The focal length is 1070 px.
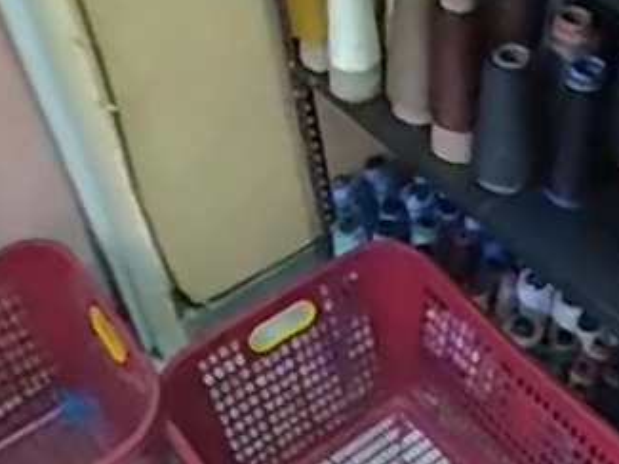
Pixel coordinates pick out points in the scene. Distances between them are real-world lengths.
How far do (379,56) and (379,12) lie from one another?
56 millimetres

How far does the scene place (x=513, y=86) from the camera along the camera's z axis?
1151mm

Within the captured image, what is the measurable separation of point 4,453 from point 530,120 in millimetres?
929

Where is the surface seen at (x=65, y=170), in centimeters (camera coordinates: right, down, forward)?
(-31.7, -8.0, 143.5)

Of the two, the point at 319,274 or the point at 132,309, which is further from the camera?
the point at 132,309

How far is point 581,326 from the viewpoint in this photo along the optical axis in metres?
1.405

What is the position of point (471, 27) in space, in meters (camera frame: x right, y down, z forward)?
(0.168, -0.212, 1.106)

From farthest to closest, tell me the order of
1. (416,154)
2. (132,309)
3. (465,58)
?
(132,309)
(416,154)
(465,58)

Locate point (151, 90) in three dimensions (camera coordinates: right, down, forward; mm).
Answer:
(-229, -206, 1596)

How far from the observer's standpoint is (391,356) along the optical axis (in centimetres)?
153.0

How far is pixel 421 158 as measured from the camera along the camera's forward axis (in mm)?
1282

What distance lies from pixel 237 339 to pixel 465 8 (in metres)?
0.531

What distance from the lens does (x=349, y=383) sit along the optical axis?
5.004 feet

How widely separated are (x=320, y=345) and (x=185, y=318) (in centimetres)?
26.0

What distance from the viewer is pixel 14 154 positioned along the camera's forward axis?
1.367 meters

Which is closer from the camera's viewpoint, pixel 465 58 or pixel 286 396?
pixel 465 58

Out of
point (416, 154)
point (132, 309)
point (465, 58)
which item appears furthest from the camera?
point (132, 309)

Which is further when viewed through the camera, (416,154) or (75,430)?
(75,430)

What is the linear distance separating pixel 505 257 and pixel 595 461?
1.060 ft

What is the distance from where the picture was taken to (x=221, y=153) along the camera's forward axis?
5.430 feet

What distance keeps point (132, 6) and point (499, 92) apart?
596mm

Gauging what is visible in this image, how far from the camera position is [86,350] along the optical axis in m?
1.594

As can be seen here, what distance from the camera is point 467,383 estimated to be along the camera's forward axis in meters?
1.414
